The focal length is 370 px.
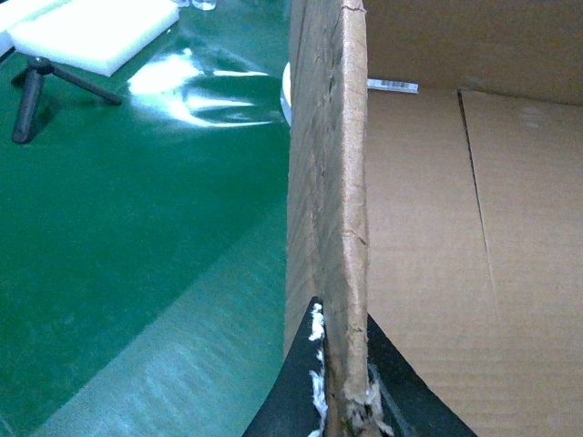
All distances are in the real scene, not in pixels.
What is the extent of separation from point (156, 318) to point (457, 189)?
0.869ft

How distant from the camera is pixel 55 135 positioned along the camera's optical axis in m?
0.42

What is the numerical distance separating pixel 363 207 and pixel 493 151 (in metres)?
0.30

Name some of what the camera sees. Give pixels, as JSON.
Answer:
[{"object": "white foam block", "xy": [90, 32]}, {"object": "small black tripod", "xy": [37, 90]}]

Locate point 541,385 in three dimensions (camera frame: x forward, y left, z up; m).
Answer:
(0.244, -0.161, -0.106)

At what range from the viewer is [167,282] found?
0.32 meters

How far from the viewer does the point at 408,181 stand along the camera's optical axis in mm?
294

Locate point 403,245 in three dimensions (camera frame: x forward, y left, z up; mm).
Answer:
(271, -75, -13)

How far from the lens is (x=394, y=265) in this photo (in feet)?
0.87

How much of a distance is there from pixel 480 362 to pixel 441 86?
9.17 inches

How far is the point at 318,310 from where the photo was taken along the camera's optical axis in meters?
0.09

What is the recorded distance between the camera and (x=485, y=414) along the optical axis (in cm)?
23.1

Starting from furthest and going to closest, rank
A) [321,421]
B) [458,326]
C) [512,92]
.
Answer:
1. [512,92]
2. [458,326]
3. [321,421]

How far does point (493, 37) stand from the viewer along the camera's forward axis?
27.9cm

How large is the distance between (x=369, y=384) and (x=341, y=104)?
5.6 cm

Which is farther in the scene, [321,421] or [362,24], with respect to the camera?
[362,24]

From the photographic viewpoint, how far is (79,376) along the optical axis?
0.26 metres

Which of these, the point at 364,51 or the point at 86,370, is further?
the point at 86,370
